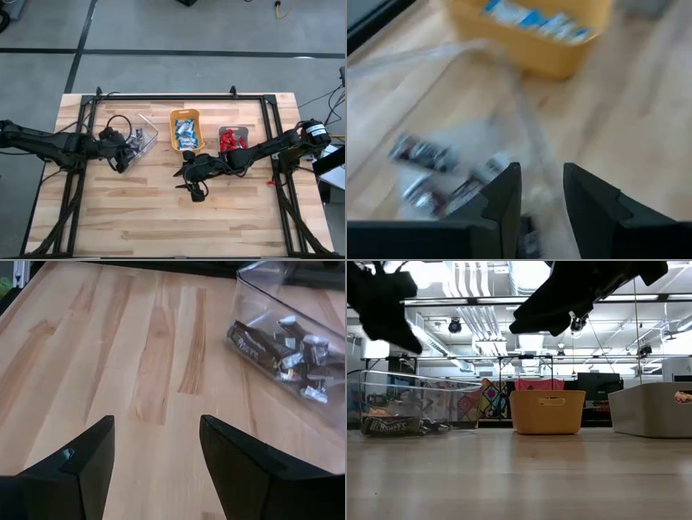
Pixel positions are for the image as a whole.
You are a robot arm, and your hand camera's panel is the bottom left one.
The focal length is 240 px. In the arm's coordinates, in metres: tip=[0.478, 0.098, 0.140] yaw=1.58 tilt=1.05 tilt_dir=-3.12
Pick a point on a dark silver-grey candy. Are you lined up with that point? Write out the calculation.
Dark silver-grey candy: at (273, 348)
Where the gripper would land if lowered vertically: (154, 505)
Error right in the image ≈ 0.156 m
Error up in the image ≈ 0.176 m
Image right, in the arm's axes = (cos(yaw), sin(yaw)) = (cos(1.58), sin(1.58)) = (-0.009, 1.000)
Image up, in the arm's axes = (-sin(yaw), cos(yaw)) = (-1.000, -0.009)
Move = error right * image right + error up * image up = 0.156 * (-0.009, 1.000) + 0.176 * (-1.000, -0.009) = (-0.177, 0.154) m
New position = tip + move = (0.478, 0.098) + (-0.177, 0.154) = (0.301, 0.252) m
Distance to move = sqrt((-0.177)^2 + 0.154^2) = 0.235 m
Lined up (within 0.02 m)? 0.235 >= 0.02, so no
